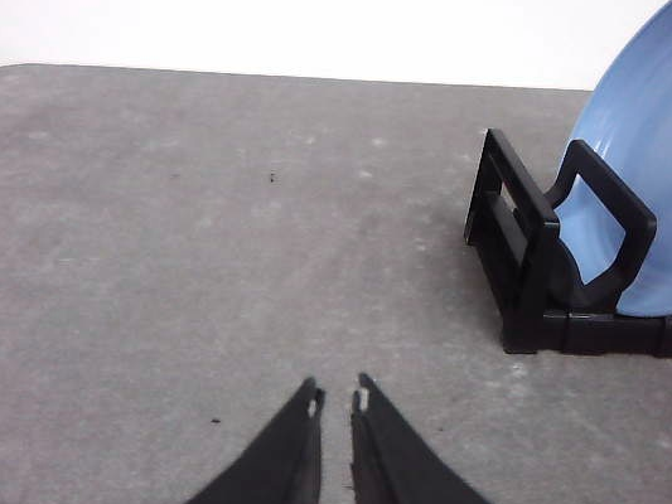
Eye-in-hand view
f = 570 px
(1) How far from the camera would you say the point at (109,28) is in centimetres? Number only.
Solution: 67.9
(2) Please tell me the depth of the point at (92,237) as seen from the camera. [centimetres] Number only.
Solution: 37.8
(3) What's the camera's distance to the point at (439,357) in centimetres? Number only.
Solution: 29.9
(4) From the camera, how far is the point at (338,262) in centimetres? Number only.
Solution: 36.8
